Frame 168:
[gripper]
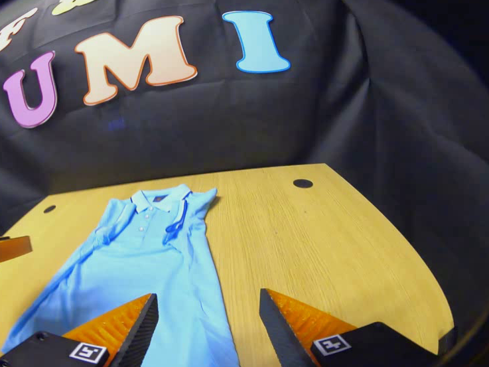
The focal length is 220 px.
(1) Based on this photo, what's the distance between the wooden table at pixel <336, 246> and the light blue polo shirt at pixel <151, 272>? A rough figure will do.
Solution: about 34 cm
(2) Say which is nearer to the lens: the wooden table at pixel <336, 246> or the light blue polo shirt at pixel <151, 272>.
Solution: the light blue polo shirt
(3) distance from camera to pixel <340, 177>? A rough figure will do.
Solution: about 62 cm
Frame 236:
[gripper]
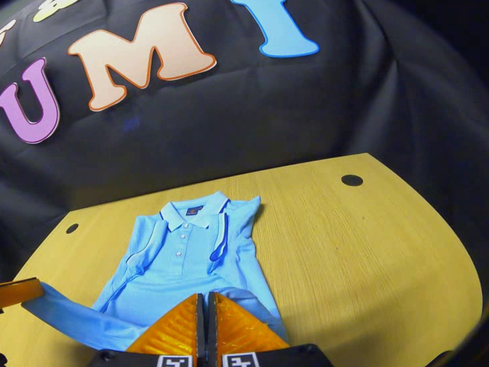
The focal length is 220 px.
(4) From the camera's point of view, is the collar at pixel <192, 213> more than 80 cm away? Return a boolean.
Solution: false
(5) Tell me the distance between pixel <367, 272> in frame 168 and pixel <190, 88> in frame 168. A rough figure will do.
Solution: about 65 cm
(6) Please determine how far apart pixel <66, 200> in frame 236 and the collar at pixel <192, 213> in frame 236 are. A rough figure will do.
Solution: about 48 cm
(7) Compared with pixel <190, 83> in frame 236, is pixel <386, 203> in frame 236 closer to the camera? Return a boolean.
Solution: true
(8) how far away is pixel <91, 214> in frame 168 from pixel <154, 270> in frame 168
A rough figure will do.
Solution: about 33 cm
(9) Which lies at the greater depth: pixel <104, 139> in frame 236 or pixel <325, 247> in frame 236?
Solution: pixel <104, 139> in frame 236
